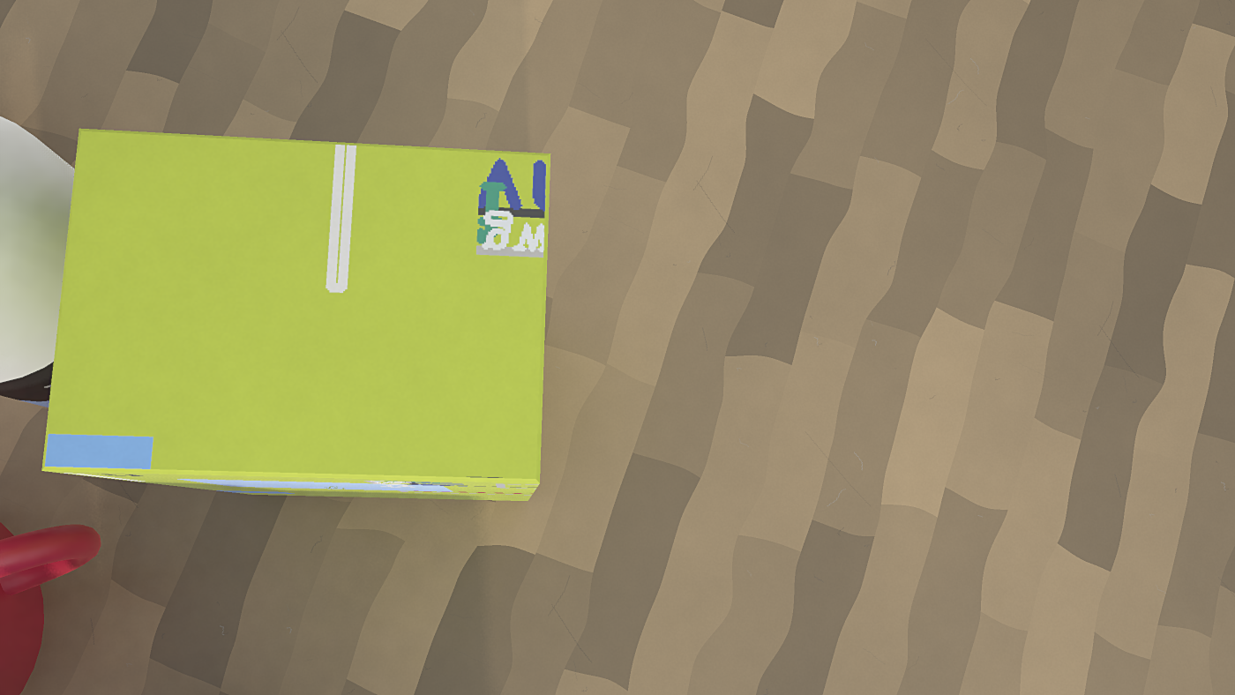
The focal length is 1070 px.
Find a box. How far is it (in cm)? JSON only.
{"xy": [302, 317], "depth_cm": 21.0}
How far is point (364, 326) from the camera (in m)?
0.211
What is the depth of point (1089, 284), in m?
0.407
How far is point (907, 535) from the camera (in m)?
0.384
